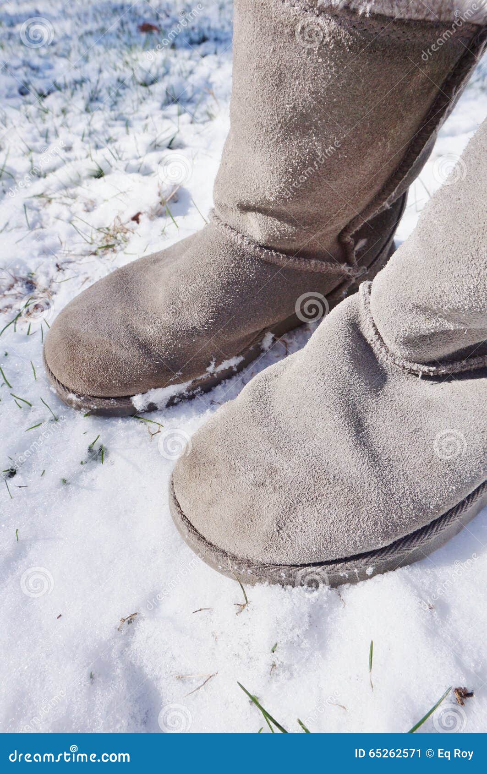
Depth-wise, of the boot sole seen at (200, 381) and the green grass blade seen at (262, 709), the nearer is the green grass blade.
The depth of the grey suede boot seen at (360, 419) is 30.1 cm.
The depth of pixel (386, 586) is 31.3 cm.
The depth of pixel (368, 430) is 30.1 cm.
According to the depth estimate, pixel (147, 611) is 32.4 cm from the camera.
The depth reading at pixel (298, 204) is 32.5 cm.
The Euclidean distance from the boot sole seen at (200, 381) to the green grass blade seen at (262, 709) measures 18.5 cm.
